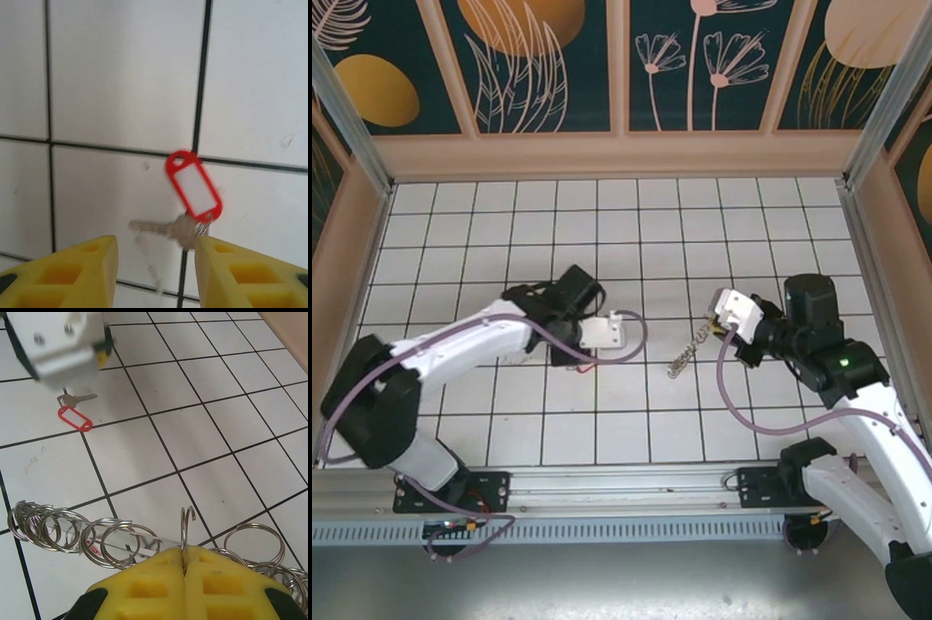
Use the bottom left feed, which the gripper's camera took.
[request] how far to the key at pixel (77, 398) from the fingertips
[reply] 12.9 inches
